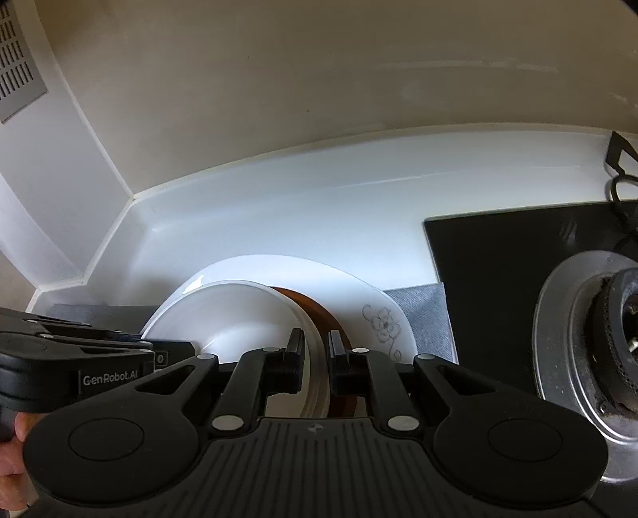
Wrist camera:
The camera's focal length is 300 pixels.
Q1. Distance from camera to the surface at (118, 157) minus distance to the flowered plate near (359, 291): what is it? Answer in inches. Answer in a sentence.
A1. Relative to the camera, the surface at (118, 157) is deeper than the flowered plate near (359, 291) by 4.9 inches.

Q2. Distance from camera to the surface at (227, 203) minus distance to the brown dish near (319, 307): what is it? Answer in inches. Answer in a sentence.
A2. Relative to the camera, the surface at (227, 203) is deeper than the brown dish near (319, 307) by 6.4 inches.

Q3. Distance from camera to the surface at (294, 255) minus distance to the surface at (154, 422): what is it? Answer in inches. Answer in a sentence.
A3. Relative to the camera, the surface at (294, 255) is deeper than the surface at (154, 422) by 8.9 inches.

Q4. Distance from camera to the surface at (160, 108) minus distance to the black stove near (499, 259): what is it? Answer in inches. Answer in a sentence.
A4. Relative to the camera, the surface at (160, 108) is deeper than the black stove near (499, 259) by 1.9 inches.

